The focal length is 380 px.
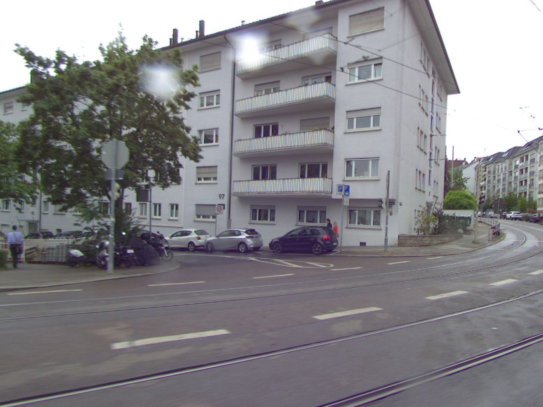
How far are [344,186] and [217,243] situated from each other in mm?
8749

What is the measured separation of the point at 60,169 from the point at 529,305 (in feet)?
62.8

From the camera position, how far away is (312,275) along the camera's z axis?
10779mm

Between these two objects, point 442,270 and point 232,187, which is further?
point 232,187

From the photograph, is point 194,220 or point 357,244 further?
point 194,220

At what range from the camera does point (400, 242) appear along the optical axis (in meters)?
22.3

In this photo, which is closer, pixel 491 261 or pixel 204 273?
pixel 204 273

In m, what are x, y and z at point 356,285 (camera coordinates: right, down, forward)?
(2.05, 1.89, 9.12)

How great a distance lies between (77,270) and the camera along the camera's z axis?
11.2m

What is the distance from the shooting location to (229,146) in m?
28.9

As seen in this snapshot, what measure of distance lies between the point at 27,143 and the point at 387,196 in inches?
714

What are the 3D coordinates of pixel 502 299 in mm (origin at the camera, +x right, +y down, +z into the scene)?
(4620, 1838, 7526)

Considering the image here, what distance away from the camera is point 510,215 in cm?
7350

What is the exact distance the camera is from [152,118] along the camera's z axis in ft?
55.5

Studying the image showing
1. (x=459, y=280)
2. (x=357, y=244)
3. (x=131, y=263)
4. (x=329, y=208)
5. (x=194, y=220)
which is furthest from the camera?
(x=194, y=220)

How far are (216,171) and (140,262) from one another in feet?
51.0

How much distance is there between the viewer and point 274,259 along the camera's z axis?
51.5ft

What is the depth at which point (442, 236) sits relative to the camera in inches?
927

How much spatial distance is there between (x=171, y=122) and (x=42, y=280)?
29.8 feet

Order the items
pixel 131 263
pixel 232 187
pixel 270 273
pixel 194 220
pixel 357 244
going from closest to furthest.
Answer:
1. pixel 270 273
2. pixel 131 263
3. pixel 357 244
4. pixel 232 187
5. pixel 194 220

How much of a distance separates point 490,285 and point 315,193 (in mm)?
16394

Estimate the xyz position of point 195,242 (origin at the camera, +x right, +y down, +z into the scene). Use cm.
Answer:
(-539, 270, 2720)

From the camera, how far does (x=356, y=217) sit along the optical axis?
2399cm
